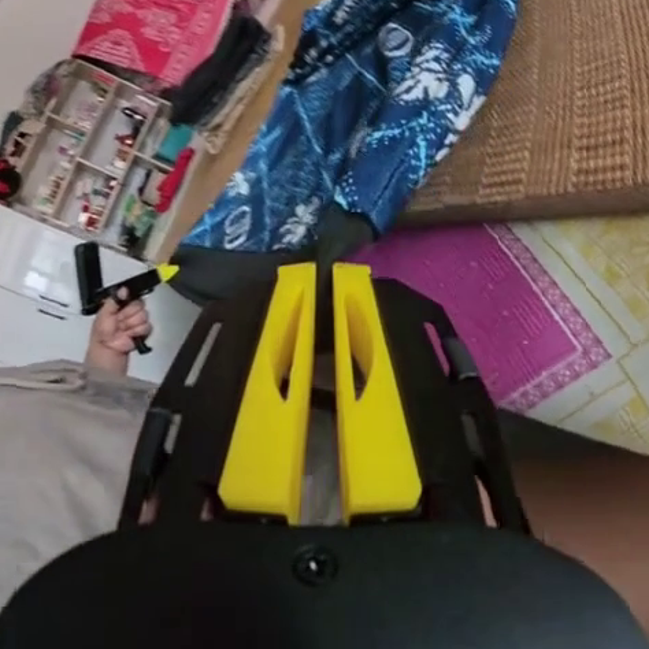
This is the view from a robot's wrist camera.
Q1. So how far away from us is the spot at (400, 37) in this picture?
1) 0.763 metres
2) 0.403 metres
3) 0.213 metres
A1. 2) 0.403 metres

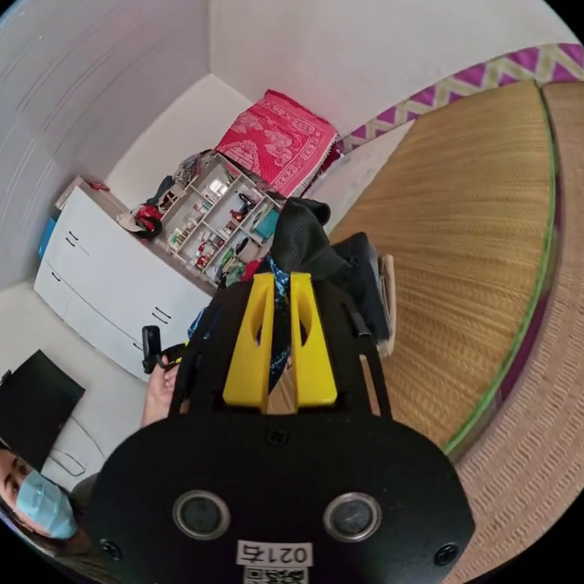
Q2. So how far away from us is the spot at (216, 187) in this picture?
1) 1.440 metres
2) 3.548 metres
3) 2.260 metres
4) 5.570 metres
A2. 3) 2.260 metres

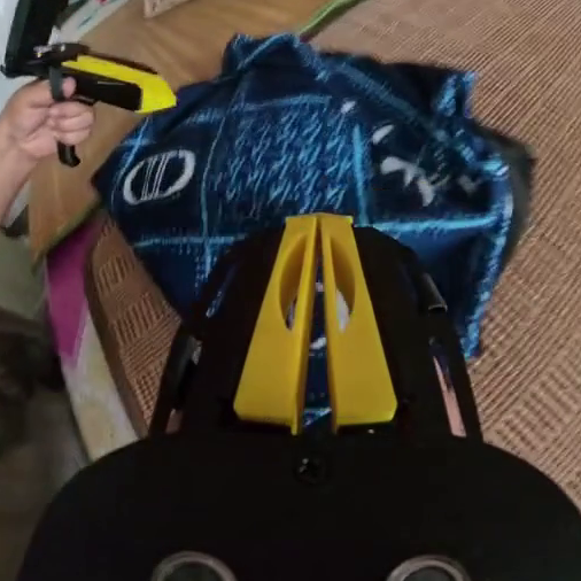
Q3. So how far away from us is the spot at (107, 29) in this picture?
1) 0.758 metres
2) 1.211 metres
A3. 1) 0.758 metres

